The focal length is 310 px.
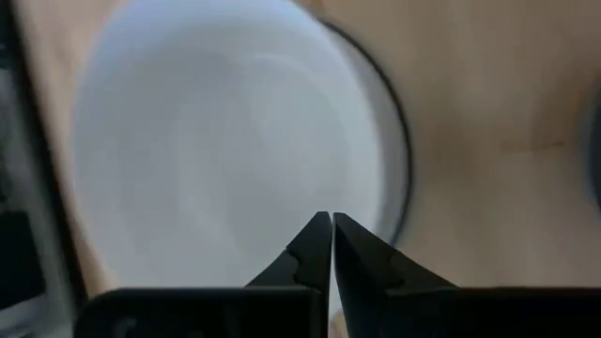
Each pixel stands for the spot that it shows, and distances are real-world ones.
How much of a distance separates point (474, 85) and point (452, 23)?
0.156ft

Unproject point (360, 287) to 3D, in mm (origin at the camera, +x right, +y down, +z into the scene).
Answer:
(13, 26, 69)

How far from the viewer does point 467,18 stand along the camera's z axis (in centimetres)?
20.9

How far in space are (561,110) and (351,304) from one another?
0.205 m

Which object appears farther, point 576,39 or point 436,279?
point 576,39

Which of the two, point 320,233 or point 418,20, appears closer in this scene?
point 320,233

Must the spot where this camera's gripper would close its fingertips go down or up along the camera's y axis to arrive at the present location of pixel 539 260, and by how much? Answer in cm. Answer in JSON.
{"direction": "down", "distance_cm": 4.1}

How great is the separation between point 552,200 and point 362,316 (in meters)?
0.200

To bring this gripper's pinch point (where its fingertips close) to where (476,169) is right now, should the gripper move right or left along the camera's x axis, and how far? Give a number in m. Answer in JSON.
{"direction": "right", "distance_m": 0.114}

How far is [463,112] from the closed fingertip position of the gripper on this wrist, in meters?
0.162

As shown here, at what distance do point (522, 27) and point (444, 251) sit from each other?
0.533 ft

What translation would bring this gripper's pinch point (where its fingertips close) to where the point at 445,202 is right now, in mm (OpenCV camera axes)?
(96, 4, 116)

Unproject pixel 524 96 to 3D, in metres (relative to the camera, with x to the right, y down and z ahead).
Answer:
(0.148, -0.050, 0.201)

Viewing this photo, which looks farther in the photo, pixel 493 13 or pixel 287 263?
pixel 493 13

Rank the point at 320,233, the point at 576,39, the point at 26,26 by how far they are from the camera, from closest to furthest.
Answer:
the point at 320,233, the point at 576,39, the point at 26,26

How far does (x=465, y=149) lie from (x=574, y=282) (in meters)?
0.109

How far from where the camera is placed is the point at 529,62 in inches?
7.80

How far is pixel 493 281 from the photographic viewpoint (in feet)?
0.709

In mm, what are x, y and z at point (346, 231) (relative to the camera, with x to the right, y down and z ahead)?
(12, 17, 87)

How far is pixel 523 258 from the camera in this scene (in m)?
0.208

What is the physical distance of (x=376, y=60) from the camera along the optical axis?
0.784ft

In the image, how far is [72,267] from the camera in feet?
1.368

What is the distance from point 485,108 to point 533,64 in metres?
0.038

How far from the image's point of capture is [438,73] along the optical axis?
8.71 inches

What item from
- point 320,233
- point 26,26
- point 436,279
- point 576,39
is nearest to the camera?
point 436,279

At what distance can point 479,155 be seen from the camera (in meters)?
0.214

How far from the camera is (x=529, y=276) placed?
0.207m
